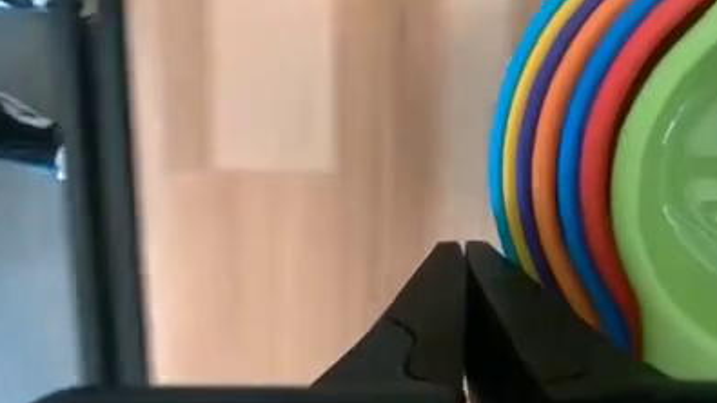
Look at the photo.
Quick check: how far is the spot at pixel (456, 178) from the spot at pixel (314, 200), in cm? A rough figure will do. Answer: 4 centimeters
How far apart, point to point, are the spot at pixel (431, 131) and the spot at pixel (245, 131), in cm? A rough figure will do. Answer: 5 centimeters
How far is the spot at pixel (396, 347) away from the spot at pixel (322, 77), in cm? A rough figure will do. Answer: 10 centimeters
